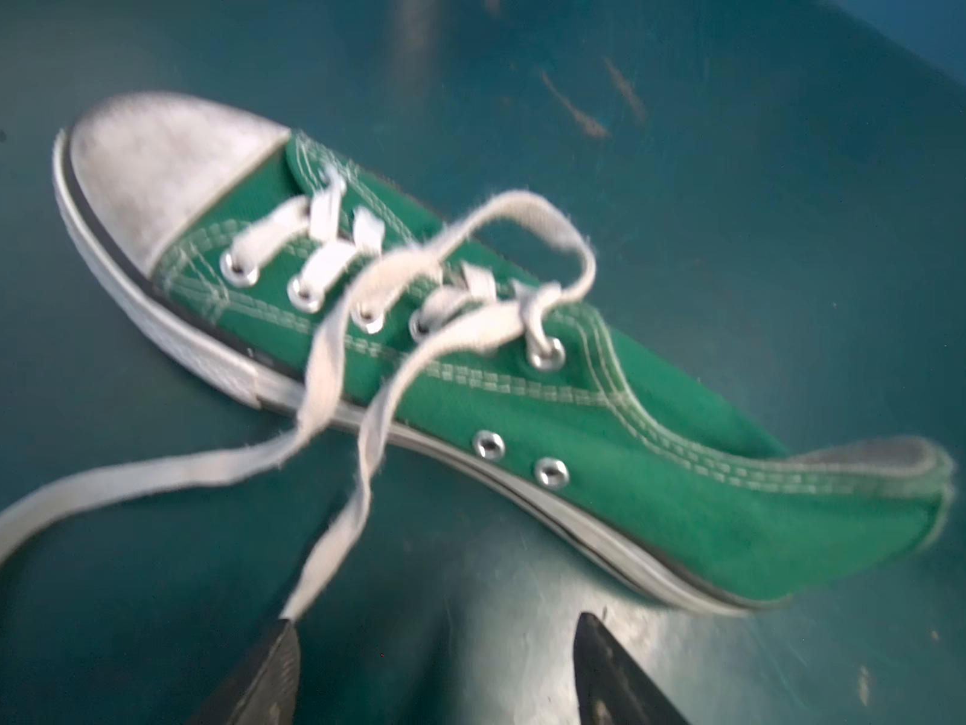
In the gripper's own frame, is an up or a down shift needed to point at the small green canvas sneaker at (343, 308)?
Move the gripper up.

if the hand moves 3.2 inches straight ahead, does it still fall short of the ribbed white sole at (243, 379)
nope

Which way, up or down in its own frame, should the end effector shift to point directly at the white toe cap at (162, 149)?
For pointing at the white toe cap at (162, 149), the required vertical shift in the gripper frame is up.

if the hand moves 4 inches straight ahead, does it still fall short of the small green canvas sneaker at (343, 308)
nope

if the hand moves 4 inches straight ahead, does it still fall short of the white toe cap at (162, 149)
nope

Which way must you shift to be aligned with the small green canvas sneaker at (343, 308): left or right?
Left, no doubt.

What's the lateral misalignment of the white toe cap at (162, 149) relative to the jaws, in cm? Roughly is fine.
Roughly 8 centimetres left.

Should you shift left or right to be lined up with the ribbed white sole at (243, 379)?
Should be left.

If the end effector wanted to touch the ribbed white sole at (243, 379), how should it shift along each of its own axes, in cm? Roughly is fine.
The gripper should go 5 centimetres left, 4 centimetres up and 5 centimetres forward.

